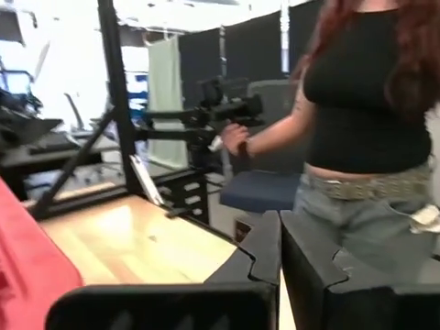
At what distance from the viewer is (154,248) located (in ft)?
1.787

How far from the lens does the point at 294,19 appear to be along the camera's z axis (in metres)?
2.547

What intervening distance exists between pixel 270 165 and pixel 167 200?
1.230 metres

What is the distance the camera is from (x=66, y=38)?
13.755 feet

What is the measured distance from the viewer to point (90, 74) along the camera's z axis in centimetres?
431.6

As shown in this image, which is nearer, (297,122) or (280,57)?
(297,122)

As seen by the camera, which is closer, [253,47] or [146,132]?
[146,132]

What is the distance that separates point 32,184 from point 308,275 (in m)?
1.258

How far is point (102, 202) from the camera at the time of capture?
0.793 m

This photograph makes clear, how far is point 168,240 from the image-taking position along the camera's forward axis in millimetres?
570

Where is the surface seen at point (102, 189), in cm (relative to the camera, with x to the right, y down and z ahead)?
(-32.0, 6.7, 84.9)

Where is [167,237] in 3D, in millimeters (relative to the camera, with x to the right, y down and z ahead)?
(-100, 140, 587)

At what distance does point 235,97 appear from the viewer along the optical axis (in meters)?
0.959

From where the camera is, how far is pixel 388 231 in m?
0.680

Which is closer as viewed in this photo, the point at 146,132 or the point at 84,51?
the point at 146,132

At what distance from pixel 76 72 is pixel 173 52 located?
1434 millimetres

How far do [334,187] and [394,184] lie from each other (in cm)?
14.1
